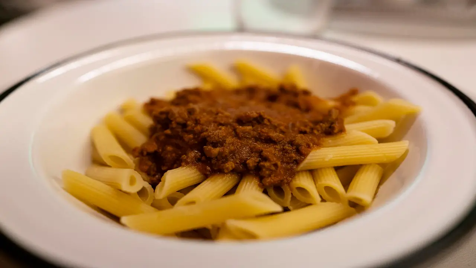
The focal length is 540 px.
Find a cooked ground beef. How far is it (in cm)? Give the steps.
Pixel: (238, 130)
Endpoints: (133, 152), (343, 121)
Span in pixels = sqrt((343 - 133)**2 + (152 - 121)**2) = 212 px
Real span ~ 8.9 cm
Distance from the camera = focal length * real span / span in pixels = 540 * 8.9 / 212 = 22.7 cm
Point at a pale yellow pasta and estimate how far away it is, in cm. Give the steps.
Pixel: (203, 213)
Endpoints: (123, 223), (280, 206)
Span in pixels = sqrt((280 - 123)**2 + (223 - 206)**2) = 158 px
Real span ~ 5.6 cm
Distance from the camera = focal length * real span / span in pixels = 540 * 5.6 / 158 = 19.1 cm
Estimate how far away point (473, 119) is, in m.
0.223
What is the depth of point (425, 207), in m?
0.180
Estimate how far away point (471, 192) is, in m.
0.185
